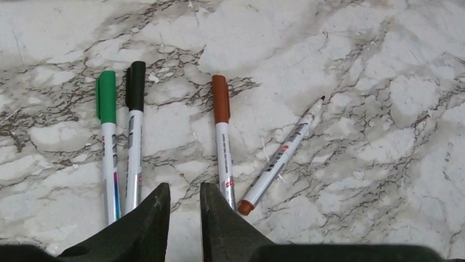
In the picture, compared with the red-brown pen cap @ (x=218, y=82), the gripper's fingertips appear lower.
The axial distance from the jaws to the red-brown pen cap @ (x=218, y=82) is 5 inches.
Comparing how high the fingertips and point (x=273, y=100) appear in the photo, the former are lower.
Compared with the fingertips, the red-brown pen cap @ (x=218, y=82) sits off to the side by 1 inch right.
